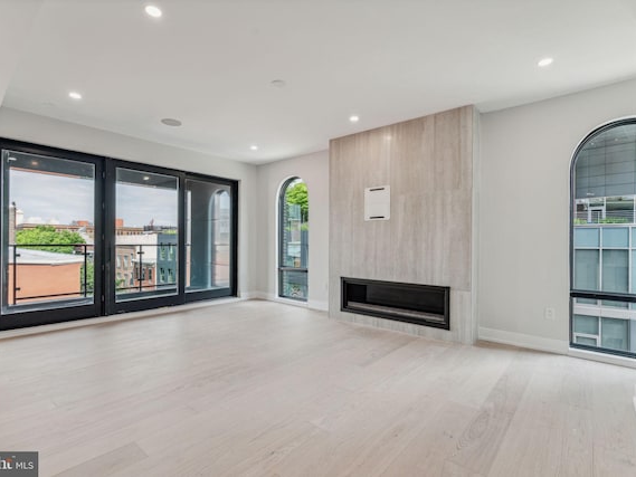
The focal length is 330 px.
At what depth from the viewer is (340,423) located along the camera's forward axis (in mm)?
2164

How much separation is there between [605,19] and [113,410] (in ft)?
14.3

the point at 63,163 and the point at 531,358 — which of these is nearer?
the point at 531,358

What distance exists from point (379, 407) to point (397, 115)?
3315 millimetres

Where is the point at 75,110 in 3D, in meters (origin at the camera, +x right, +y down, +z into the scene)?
(-2.91, -1.54, 4.03)

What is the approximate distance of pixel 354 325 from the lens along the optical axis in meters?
4.70

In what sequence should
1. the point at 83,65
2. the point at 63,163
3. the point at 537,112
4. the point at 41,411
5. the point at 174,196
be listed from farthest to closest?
1. the point at 174,196
2. the point at 63,163
3. the point at 537,112
4. the point at 83,65
5. the point at 41,411

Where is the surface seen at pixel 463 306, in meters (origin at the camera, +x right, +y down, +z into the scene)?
(1.67, 0.78, 3.85)

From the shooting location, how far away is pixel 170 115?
4.21 meters

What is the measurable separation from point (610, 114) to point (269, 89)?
343cm

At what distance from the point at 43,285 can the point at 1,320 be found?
576 millimetres

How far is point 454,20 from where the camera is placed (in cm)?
235

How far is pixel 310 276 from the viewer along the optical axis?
5.95m

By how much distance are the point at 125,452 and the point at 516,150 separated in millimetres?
4488

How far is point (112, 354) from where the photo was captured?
3430mm

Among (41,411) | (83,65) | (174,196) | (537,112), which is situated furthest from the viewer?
(174,196)

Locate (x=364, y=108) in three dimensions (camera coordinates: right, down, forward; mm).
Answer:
(559, -1537, 3970)

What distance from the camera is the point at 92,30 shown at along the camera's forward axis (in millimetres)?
2455

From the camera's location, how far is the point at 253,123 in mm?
4455

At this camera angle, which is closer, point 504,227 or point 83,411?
point 83,411

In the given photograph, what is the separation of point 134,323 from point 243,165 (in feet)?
11.4

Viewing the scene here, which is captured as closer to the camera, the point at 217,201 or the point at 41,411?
the point at 41,411

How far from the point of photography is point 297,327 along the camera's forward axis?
179 inches
